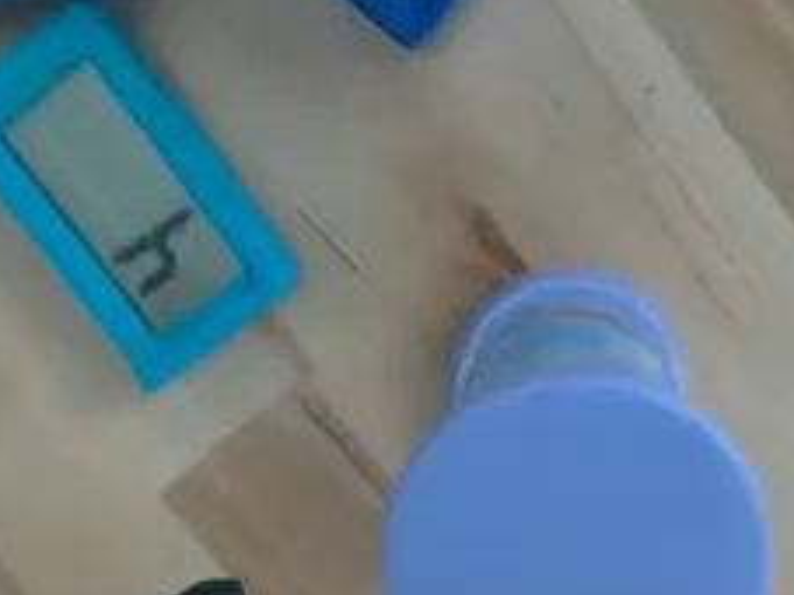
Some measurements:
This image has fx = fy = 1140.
> Give your best guess for how wide the teal clock is. (in millimeters) Tell me briefly.
38mm or so.
> What size is the teal clock along its longest edge in millimeters? Tell me briefly.
I'd say 63mm.
> Which is nearer to the camera, would you say: the lavender hourglass or the teal clock? Tell me briefly.
Going with the lavender hourglass.
